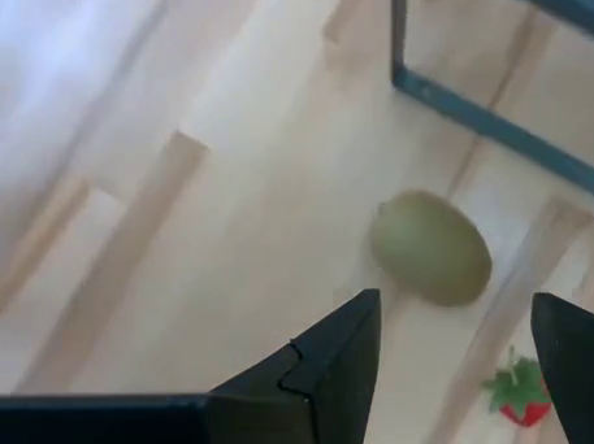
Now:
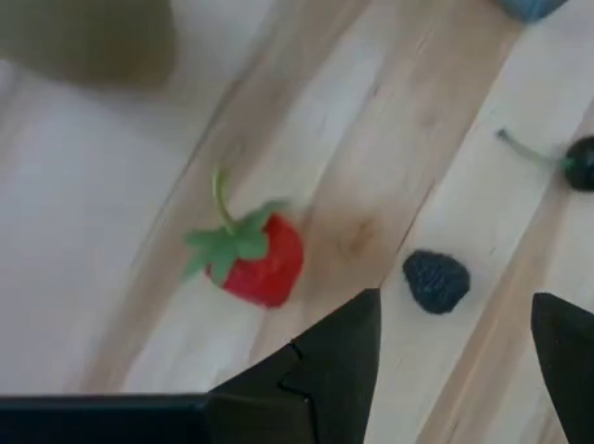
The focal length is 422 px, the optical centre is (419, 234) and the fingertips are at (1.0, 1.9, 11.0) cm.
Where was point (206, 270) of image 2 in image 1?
[502, 408]
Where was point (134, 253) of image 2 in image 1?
[448, 391]
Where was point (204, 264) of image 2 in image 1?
[500, 403]
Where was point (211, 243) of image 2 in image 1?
[505, 390]
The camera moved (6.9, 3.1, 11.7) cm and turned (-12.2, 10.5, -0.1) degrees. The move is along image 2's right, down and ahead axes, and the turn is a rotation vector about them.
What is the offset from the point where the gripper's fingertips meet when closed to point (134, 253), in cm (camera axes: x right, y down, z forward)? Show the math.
Match in image 1: (448, 391)
Lens distortion: small
Without the rotation = (448, 391) rotated by (12.2, -10.5, 0.1) degrees = (370, 295)
Disparity in x = 370 - 134 = 236 px
Pixels from centre = 370 - 419 = -49 px
Depth = (focal length * move right - pixels from centre * move ahead) / disparity = (422 * 6.9 - (-49) * 11.7) / 236 = (2911.8 - (-573.3)) / 236 = 3485.1 / 236 = 14.8 cm
Right of the camera ~ -10.2 cm
Down from the camera ~ 0.7 cm
From the fingertips = (right, down, depth) - fingertips = (-10.2, 0.7, 14.8) - (1.0, 1.9, 11.0) = (-11.2, -1.2, 3.8) cm
Between the fingers? no
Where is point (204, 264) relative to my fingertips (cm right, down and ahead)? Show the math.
Match in image 1: (500, 403)
Lens distortion: small
Without the rotation = (500, 403) rotated by (12.2, -10.5, 0.1) degrees = (419, 303)
Disparity in x = 419 - 204 = 215 px
Pixels from centre = 419 - 419 = 0 px
Depth = (focal length * move right - pixels from centre * move ahead) / disparity = (422 * 6.9 - 0 * 11.7) / 215 = (2911.8 - 0) / 215 = 2911.8 / 215 = 13.5 cm
Right of the camera = (x - centre x) * depth / focal length = (204 - 419) * 13.5 / 422 = -6.9 cm
Down from the camera = (y - centre y) * depth / focal length = (264 - 234) * 13.5 / 422 = 1.0 cm
From the fingertips = (right, down, depth) - fingertips = (-6.9, 1.0, 13.5) - (1.0, 1.9, 11.0) = (-7.9, -0.9, 2.5) cm
Between the fingers? no
